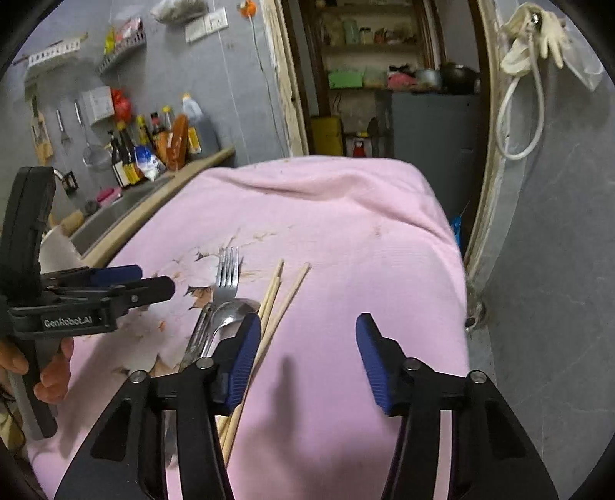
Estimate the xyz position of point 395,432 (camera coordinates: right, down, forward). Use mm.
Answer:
(51, 99, 99)

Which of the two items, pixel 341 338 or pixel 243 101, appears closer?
pixel 341 338

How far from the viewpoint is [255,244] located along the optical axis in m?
0.27

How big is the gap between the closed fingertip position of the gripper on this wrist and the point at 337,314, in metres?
0.05

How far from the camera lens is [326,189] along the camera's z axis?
0.31 metres

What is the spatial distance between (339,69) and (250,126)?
4.544 feet

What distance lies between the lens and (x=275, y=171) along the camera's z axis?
390 mm

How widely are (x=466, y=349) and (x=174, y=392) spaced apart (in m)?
0.18

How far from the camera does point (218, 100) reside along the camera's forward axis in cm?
65.1

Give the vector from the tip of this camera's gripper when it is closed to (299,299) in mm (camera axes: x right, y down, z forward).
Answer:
(-6, -1, 67)

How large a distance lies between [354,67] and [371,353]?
6.795 feet

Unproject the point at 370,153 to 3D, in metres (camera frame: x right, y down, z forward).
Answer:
(0.479, -0.756, 1.572)

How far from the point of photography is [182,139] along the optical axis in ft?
2.12

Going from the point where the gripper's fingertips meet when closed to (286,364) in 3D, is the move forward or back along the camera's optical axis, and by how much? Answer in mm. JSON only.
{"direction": "forward", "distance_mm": 22}

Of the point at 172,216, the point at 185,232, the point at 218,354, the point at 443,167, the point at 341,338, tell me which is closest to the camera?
the point at 218,354

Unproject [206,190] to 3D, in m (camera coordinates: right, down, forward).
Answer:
(-0.190, -0.128, 0.415)

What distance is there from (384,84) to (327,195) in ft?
5.83

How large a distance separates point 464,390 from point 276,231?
0.825 ft

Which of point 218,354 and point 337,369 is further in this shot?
point 337,369

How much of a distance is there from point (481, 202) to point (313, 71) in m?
1.50

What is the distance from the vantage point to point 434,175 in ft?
3.29

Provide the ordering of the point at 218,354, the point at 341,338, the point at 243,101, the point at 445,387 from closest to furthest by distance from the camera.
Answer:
the point at 445,387
the point at 218,354
the point at 341,338
the point at 243,101

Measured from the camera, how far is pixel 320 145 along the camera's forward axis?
63.24 inches

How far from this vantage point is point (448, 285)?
0.600 feet

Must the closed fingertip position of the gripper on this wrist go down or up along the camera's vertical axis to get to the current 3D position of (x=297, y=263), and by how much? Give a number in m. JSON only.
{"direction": "up", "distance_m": 0.030}

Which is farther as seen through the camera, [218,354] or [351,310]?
[351,310]

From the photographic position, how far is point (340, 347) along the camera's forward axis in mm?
153
